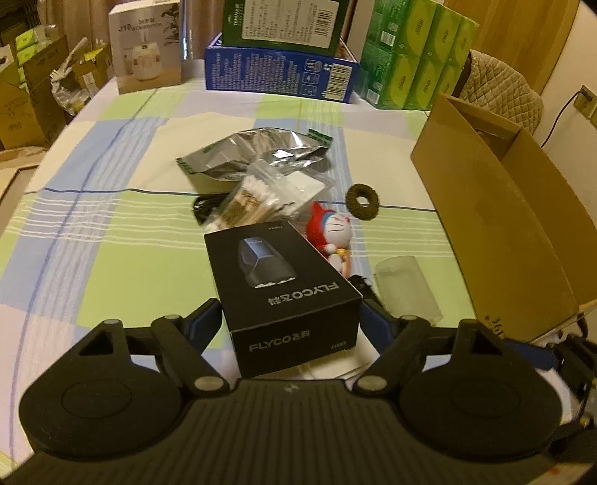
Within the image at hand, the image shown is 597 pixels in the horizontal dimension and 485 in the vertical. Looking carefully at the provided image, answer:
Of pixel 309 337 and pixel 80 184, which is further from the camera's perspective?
pixel 80 184

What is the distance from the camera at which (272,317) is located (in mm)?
129

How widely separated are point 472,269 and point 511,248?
0.068 metres

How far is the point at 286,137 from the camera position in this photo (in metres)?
0.332

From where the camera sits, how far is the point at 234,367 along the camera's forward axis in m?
0.207

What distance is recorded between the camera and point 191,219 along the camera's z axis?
28.8cm

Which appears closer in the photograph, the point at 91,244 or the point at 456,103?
the point at 91,244

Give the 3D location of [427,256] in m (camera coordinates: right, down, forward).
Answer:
(0.164, 0.023, 0.307)

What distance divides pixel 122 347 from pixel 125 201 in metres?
0.273

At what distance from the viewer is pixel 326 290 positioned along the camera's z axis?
145 mm

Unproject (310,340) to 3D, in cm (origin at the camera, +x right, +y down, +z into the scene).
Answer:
(1.0, 5.5, 14.0)

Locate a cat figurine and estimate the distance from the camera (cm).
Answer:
(336, 231), 25.9 cm

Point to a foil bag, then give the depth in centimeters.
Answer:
(246,153), 31.4 centimeters

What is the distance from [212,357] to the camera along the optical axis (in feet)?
0.686

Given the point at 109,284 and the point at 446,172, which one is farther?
the point at 446,172

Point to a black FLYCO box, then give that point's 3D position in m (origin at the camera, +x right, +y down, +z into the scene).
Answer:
(284, 284), at (-0.004, 0.025, 0.149)

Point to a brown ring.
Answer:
(363, 202)

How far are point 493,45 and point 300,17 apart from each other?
58.8cm

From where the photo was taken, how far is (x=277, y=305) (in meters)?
0.136

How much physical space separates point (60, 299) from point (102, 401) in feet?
0.825

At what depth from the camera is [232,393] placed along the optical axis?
58mm
